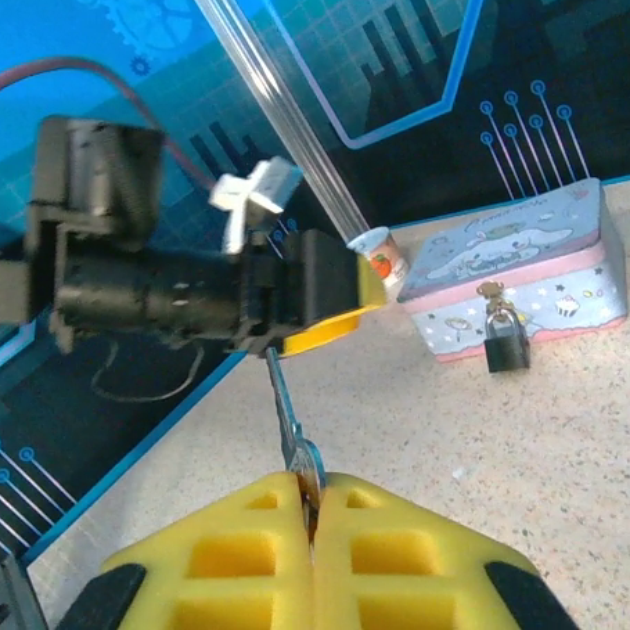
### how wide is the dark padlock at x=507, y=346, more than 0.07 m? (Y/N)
N.

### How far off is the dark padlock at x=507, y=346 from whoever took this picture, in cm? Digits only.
43.9

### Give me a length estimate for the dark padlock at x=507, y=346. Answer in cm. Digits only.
5.1

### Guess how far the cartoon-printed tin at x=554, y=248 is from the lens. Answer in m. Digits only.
0.417

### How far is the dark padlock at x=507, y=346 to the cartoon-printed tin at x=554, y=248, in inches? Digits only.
3.4

